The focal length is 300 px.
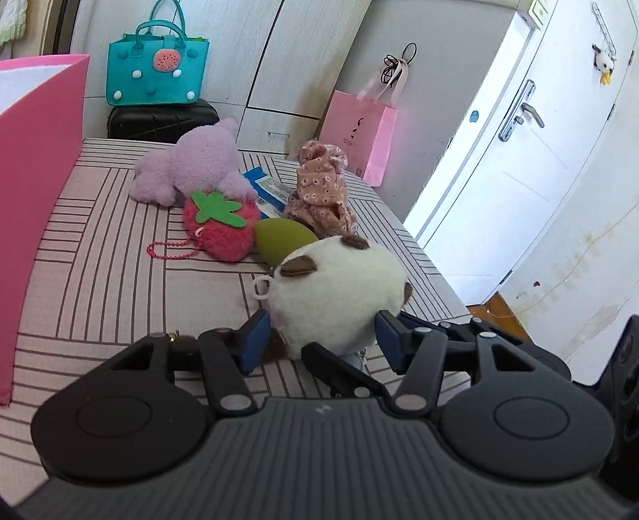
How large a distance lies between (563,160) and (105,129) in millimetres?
1770

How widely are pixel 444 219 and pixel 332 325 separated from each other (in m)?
0.84

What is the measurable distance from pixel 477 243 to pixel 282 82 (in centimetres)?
98.1

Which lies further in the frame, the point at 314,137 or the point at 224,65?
the point at 314,137

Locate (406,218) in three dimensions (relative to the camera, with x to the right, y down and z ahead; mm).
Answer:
(247, -83, 839)

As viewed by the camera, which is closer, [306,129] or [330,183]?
[330,183]

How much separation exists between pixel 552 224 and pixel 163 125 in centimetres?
172.2

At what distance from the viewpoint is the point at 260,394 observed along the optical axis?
149 millimetres

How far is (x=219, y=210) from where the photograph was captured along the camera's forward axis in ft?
0.69

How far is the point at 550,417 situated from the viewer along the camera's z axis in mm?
43

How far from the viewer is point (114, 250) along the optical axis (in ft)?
0.58

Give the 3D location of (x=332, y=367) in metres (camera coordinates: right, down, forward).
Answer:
(0.005, 0.057, 0.134)

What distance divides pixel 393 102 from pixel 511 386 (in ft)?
3.10

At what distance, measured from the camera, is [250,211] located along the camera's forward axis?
0.23 metres

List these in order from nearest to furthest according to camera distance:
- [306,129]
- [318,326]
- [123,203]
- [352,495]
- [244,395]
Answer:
[352,495], [244,395], [318,326], [123,203], [306,129]

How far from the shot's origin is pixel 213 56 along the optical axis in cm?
81.9

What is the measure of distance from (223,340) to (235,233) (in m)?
0.12

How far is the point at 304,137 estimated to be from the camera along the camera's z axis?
4.077 ft

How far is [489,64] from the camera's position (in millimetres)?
559

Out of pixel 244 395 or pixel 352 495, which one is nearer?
pixel 352 495

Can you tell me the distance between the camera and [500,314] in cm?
145.0

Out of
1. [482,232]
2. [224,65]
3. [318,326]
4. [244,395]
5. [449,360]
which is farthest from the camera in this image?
[482,232]

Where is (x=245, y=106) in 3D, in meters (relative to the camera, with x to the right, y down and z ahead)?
(-0.288, -0.530, 1.017)
